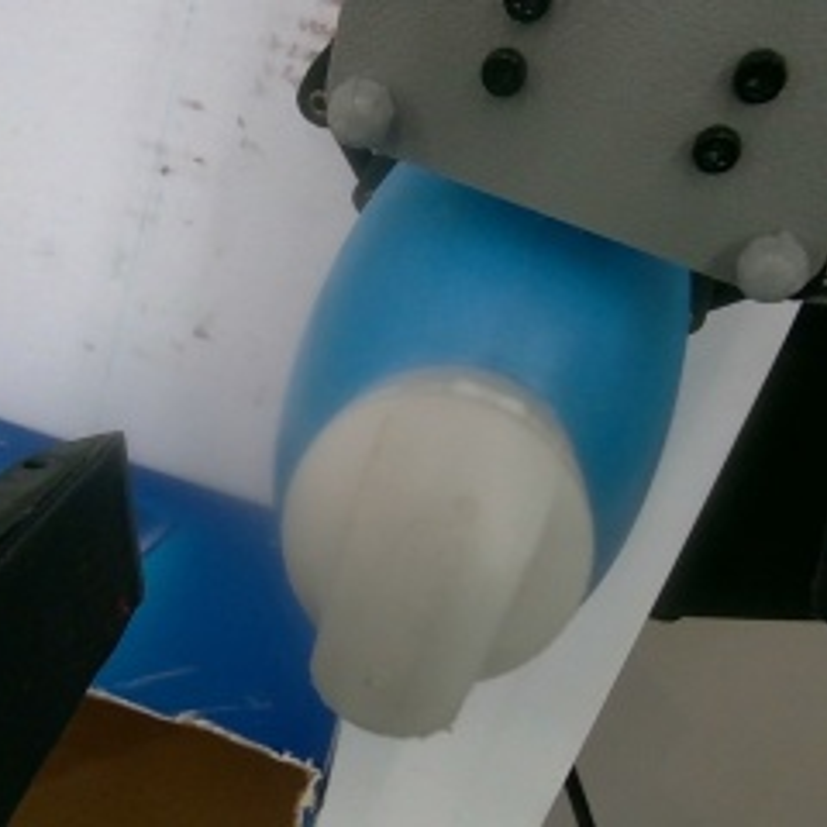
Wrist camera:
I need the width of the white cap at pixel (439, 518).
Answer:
Approximately 0.031 metres.
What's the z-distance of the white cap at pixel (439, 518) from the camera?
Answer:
Approximately 0.070 metres.
